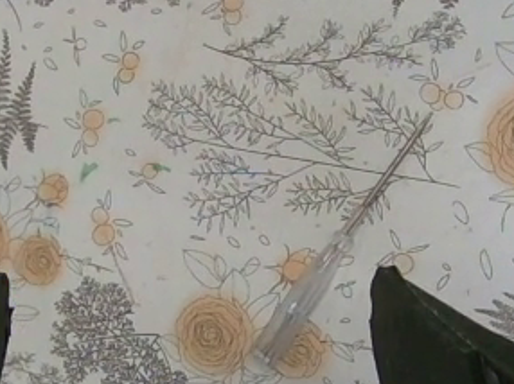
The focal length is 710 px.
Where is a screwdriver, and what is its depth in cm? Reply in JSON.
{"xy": [293, 311], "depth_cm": 33.3}
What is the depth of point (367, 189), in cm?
32.2
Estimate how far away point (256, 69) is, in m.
0.34
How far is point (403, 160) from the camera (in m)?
0.32
